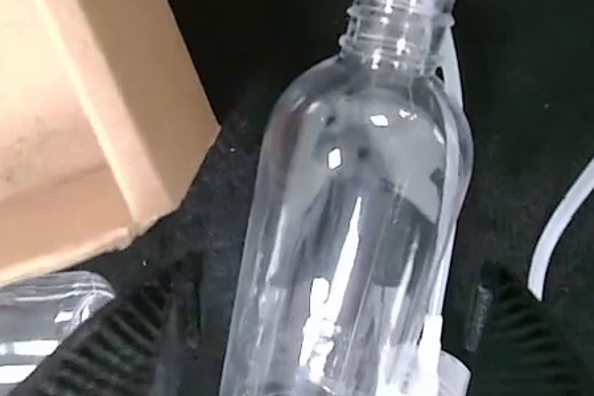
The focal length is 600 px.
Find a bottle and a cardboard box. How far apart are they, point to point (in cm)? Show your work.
Bottle: at (366, 160), depth ≈ 11.0 cm
Cardboard box: at (28, 116), depth ≈ 14.8 cm
Offset in the image plane ≈ 7.8 cm
Depth offset = 14.8 - 11.0 = 3.8 cm
Straight-line distance = √(offset in the image plane² + depth offset²) = √(7.8² + 3.8²) = 8.7 cm
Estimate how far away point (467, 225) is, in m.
0.147
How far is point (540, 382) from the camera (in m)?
0.091
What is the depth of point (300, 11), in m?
0.134
